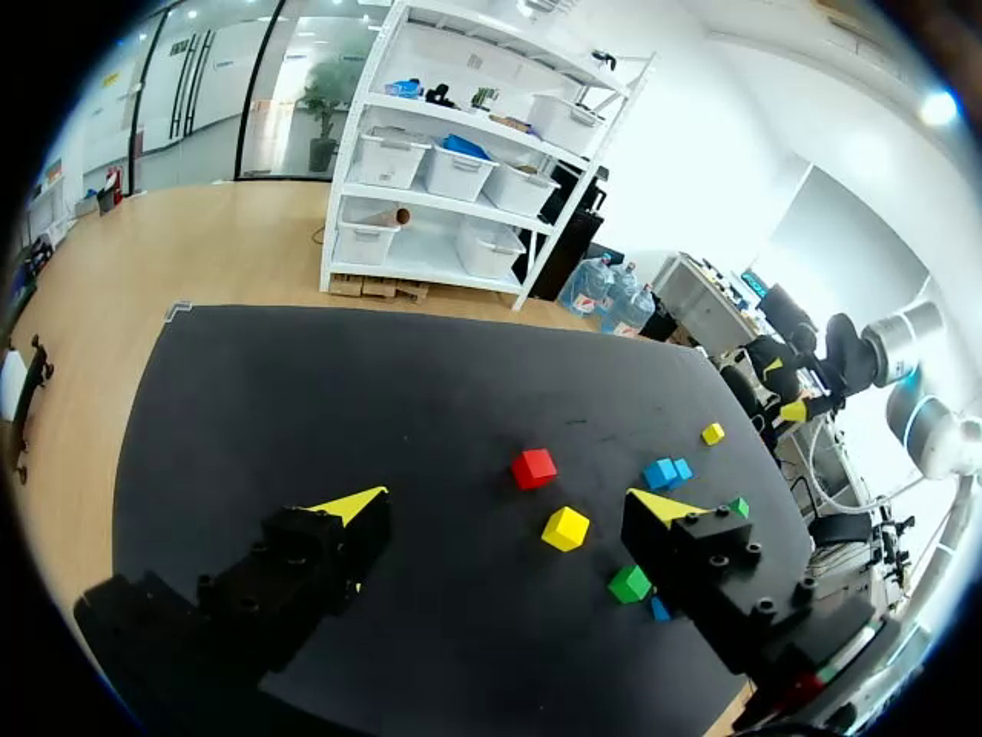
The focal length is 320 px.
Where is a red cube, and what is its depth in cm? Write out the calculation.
Position in the image: (533, 469)
Edges: (516, 477), (551, 459)
Size in pixels = sqrt((551 - 516)**2 + (477 - 459)**2) = 39 px
Physical size ~ 3.9 cm
Depth = focal length * physical size / size in pixels = 320 * 3.9 / 39 = 32.0 cm
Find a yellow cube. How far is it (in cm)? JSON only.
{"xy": [568, 525], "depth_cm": 26.9}
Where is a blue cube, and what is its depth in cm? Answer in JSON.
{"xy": [660, 475], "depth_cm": 37.0}
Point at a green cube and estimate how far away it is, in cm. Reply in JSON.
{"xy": [629, 584], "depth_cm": 24.5}
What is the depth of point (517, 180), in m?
1.255
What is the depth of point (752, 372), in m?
1.436
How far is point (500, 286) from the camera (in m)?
1.655
